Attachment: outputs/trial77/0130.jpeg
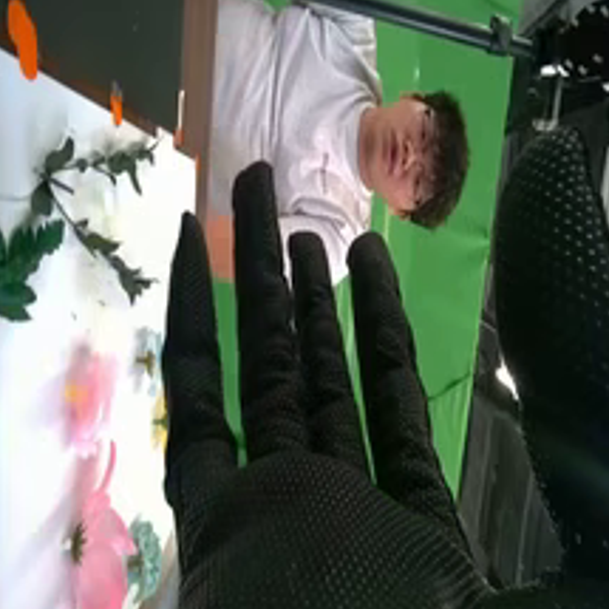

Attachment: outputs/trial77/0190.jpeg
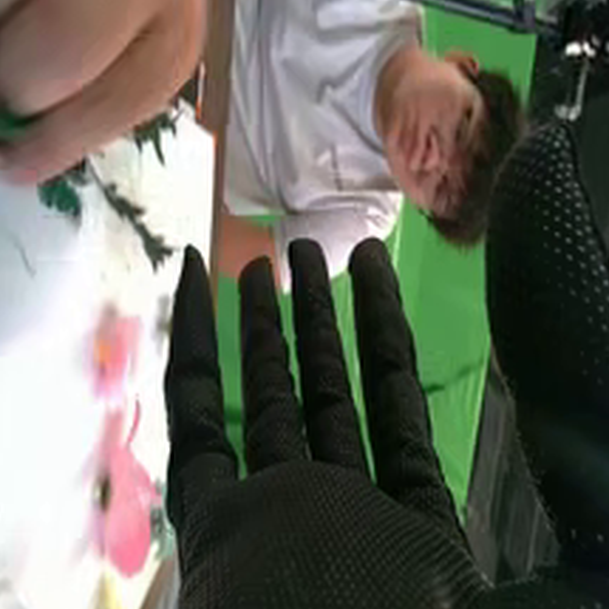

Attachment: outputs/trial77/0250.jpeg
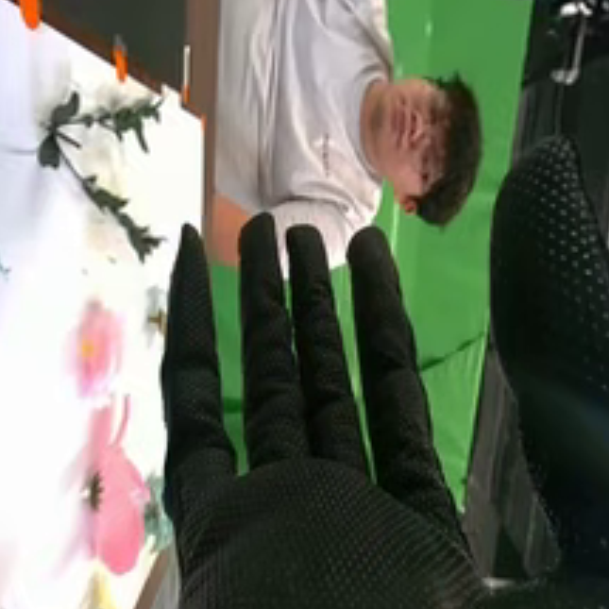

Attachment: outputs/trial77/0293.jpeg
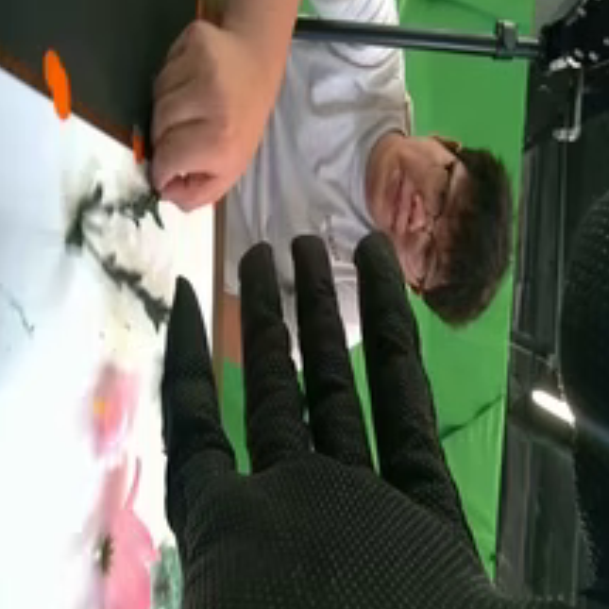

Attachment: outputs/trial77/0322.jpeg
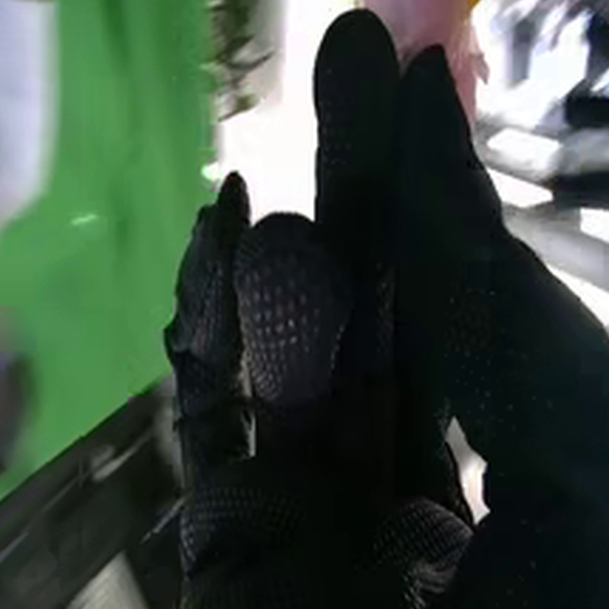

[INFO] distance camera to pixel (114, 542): 2452 millimetres.
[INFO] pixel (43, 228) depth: 1065 millimetres.
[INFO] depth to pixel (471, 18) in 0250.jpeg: 1397 millimetres.
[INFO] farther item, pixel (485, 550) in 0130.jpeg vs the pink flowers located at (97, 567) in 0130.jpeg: Pixel (485, 550) in 0130.jpeg.
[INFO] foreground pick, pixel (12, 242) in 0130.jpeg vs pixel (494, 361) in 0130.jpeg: Pixel (12, 242) in 0130.jpeg.
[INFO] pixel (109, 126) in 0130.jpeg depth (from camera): 248 millimetres.
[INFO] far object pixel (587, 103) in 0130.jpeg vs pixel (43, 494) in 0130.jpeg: Pixel (587, 103) in 0130.jpeg.
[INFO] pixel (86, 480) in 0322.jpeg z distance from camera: 2677 millimetres.
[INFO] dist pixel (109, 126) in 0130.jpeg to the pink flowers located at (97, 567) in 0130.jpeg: 184 millimetres.
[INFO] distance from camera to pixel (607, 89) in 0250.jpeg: 2215 millimetres.
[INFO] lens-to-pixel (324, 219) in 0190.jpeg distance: 661 millimetres.
